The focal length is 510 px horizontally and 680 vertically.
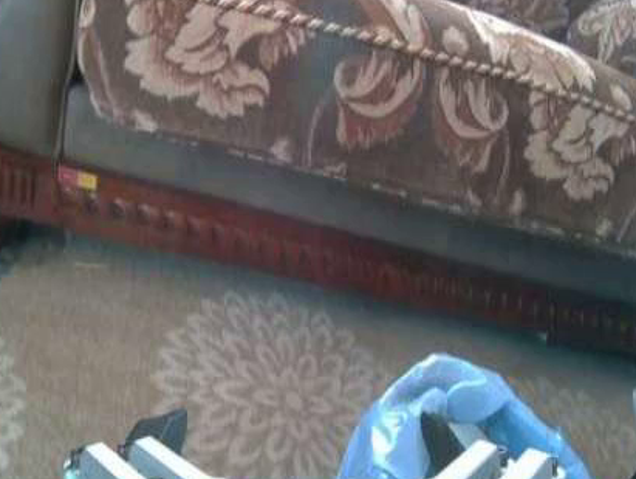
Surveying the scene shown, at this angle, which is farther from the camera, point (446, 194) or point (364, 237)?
point (364, 237)

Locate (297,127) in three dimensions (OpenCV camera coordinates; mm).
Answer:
(-29, -117, 711)

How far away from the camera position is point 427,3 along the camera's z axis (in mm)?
769

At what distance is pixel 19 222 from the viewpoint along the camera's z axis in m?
0.857

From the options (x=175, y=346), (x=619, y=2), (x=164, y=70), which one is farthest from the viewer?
(x=619, y=2)

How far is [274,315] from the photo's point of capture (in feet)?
3.103

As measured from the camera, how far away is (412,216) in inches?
35.85

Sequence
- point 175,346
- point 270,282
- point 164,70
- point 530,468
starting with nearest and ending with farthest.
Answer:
point 530,468 → point 164,70 → point 175,346 → point 270,282

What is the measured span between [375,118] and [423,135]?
3.14 inches

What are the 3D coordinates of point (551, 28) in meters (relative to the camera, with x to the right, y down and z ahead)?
(0.630, -0.427, 1.422)

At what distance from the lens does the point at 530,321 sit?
1059 mm

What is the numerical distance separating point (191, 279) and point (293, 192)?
0.797ft

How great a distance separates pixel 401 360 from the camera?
97.9 cm

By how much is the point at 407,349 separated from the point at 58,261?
66.7cm

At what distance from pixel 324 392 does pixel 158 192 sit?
367mm

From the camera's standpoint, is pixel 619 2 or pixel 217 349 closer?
pixel 217 349

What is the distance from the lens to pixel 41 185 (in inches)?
28.86

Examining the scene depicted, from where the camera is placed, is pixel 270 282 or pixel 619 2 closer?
pixel 270 282

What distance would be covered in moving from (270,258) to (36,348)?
1.237 feet

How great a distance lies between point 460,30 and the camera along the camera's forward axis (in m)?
0.776

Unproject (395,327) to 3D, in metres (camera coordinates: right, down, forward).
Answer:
(0.159, 0.137, 1.058)

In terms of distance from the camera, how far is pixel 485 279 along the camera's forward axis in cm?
100.1

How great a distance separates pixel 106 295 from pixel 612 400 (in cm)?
108.0
